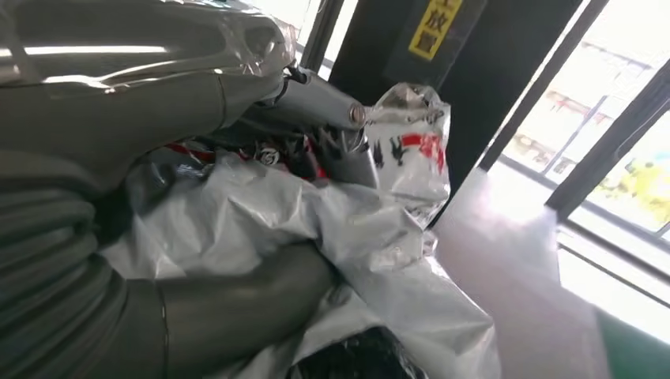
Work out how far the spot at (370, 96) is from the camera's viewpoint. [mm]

Maybe 281 millimetres.

